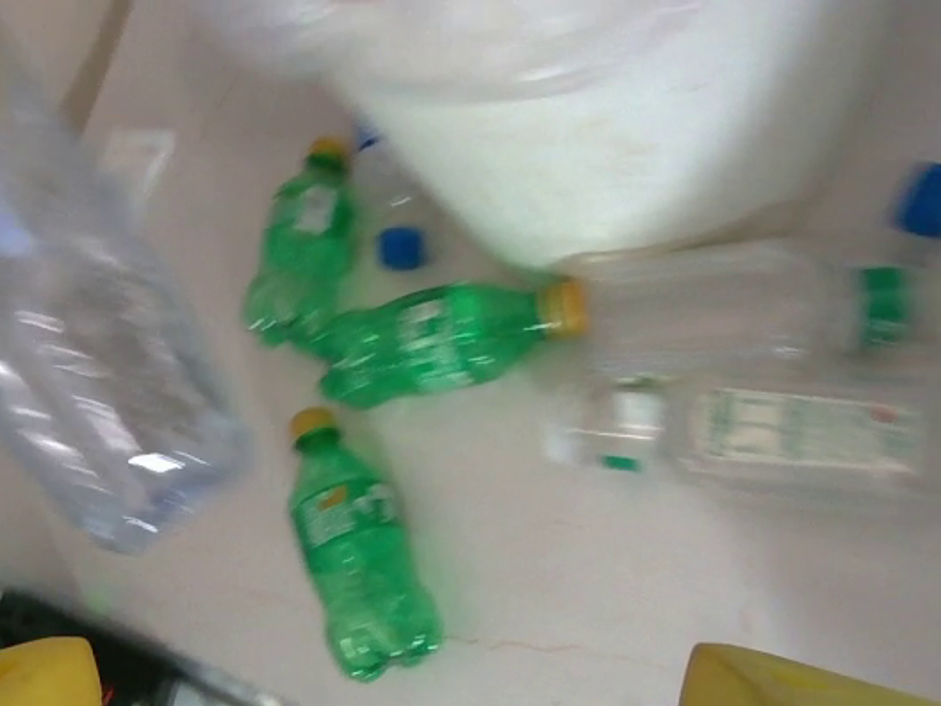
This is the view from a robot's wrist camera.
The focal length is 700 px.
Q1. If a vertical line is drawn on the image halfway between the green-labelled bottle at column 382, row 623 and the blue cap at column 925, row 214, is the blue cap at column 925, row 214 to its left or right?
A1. right

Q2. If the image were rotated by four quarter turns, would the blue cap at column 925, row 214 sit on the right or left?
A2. right

